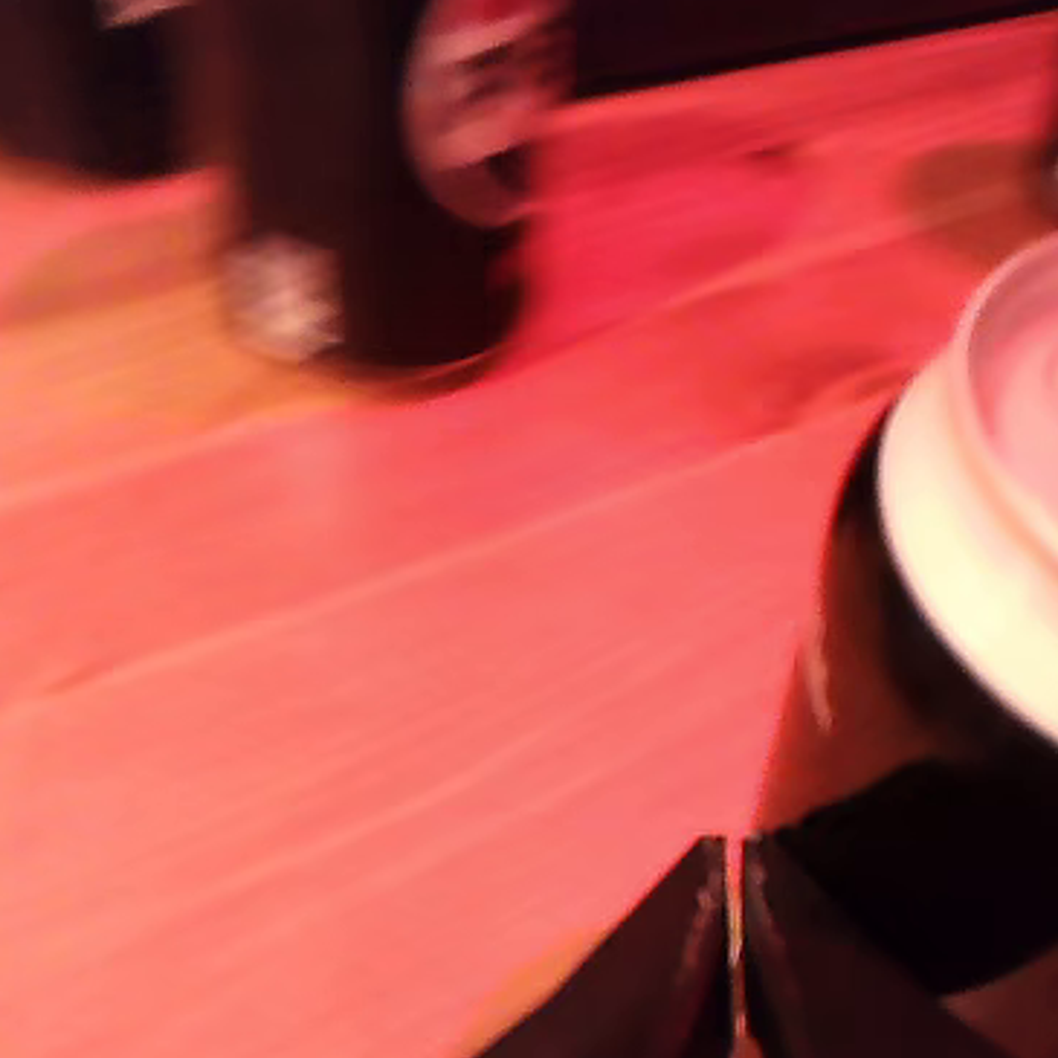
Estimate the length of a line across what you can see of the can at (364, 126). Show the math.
Actual span ≈ 5.4 cm
Edge pixels: (221, 126), (540, 126)
Apparent span = 540 - 221 = 319 px
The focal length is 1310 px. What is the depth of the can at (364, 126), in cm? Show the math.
Depth = focal length × actual span / apparent span = 1310 × 5.4 / 319 = 22.2 cm
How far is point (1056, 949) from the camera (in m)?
0.094
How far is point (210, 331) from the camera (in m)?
0.269
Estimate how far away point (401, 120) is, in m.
0.217
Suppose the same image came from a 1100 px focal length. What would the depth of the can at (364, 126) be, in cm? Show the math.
Depth = focal length × actual span / apparent span = 1100 × 5.4 / 319 = 18.6 cm
